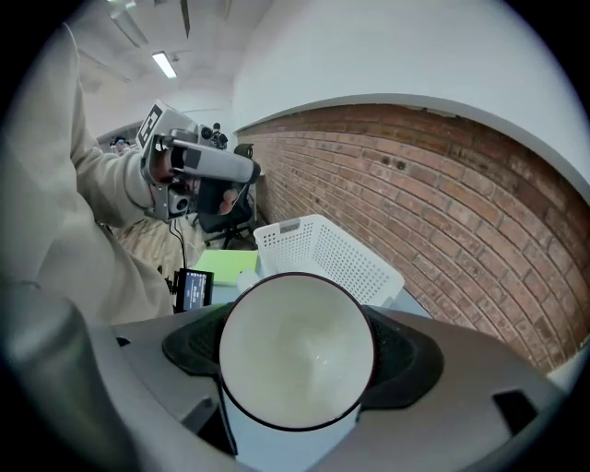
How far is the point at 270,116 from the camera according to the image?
1.00 meters

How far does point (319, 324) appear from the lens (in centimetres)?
7.8

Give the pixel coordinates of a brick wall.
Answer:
[443,213]

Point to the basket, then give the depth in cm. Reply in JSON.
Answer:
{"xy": [323, 254], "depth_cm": 52.2}

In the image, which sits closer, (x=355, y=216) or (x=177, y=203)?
(x=177, y=203)

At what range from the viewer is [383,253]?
57.9cm

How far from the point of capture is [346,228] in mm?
756

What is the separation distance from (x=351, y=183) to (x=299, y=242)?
42.4 cm

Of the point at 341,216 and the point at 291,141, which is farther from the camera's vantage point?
the point at 291,141

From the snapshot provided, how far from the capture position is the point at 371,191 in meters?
0.57

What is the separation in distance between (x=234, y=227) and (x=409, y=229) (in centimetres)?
140.6

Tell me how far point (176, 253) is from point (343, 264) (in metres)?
1.92

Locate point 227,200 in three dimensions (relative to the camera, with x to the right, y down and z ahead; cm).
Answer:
(-8.7, -4.7, 16.5)

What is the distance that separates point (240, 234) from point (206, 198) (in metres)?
1.65

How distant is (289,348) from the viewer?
7.6cm

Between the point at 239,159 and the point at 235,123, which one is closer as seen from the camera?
the point at 239,159

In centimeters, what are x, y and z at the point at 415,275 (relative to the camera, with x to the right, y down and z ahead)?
(48.6, 15.5, 45.0)

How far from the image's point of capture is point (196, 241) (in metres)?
1.63

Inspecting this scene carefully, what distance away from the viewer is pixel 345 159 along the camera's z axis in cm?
64.7

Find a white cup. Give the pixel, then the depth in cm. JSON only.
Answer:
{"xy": [298, 350], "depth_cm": 7.6}
